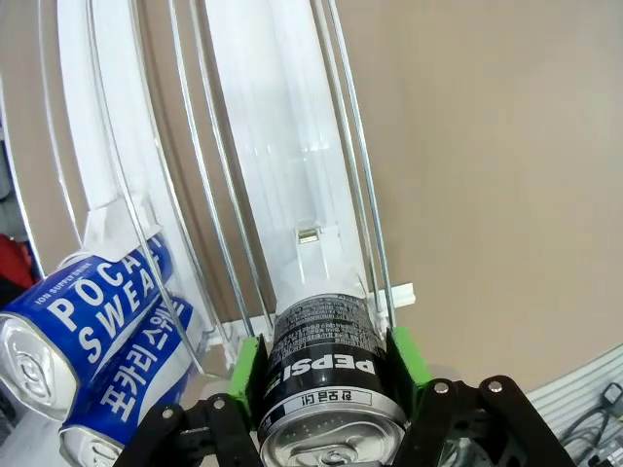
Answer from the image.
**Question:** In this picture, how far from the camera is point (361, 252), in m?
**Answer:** Estimated at 0.235 meters.

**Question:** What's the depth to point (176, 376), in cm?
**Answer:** Close to 17.6 centimeters.

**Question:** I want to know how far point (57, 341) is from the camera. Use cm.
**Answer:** Somewhere near 10.2 centimeters.

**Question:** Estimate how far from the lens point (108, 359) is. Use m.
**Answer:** Depth: 0.133 meters.

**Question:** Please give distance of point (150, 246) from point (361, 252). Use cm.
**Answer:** 13.7 centimeters

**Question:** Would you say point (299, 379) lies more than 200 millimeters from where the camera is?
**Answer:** No.

